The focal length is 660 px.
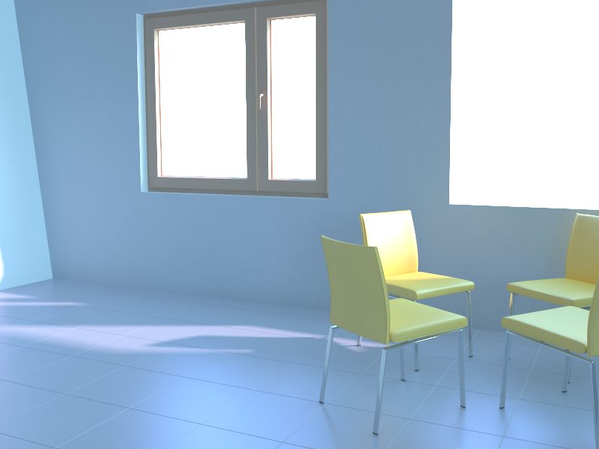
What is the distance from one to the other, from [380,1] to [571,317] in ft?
7.04

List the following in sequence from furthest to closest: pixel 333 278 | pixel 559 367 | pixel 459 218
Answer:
pixel 459 218, pixel 559 367, pixel 333 278

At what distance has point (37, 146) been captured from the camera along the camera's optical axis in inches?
204

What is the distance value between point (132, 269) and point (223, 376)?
205cm

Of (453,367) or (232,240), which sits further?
(232,240)

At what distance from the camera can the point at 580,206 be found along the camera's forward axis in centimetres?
360

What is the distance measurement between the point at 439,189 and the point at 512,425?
1.60 meters

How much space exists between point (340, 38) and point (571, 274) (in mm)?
1885

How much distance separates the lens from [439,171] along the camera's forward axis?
12.4 feet

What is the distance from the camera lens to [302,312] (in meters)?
4.19

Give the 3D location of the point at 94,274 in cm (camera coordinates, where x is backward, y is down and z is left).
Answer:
(-506, 38, 156)

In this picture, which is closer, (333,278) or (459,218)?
(333,278)

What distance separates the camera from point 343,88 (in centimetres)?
399

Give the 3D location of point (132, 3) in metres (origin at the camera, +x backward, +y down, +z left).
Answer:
(-4.61, -1.56, 1.18)

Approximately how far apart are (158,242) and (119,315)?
2.49 feet

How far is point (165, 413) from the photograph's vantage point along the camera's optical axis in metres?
2.66

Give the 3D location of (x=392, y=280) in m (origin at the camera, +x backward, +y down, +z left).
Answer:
(-3.34, 0.28, -0.47)

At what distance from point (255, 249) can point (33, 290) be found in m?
1.72

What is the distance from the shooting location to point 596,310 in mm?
2273

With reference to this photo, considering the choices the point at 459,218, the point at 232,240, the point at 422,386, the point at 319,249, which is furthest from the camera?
the point at 232,240

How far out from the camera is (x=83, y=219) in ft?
16.6

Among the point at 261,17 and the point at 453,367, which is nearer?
the point at 453,367

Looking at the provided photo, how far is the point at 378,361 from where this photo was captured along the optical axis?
3.26 m
